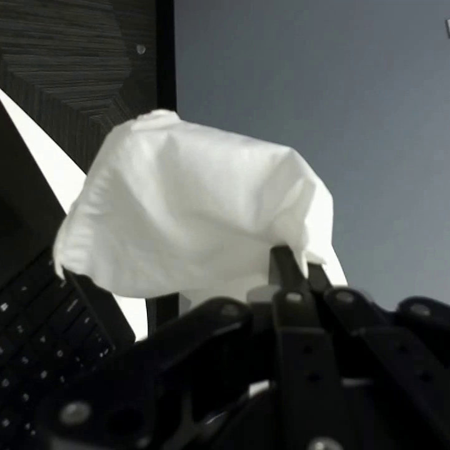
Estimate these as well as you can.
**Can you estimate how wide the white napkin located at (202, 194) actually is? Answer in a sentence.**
The width of the white napkin located at (202, 194) is 2.6 in.

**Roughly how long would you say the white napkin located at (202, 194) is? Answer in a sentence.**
End to end, the white napkin located at (202, 194) spans about 3.8 in.

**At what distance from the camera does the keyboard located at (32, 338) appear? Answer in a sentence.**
The distance between the lens and the keyboard located at (32, 338) is 12.1 in.

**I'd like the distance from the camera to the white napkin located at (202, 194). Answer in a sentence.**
The depth of the white napkin located at (202, 194) is 6.5 in.

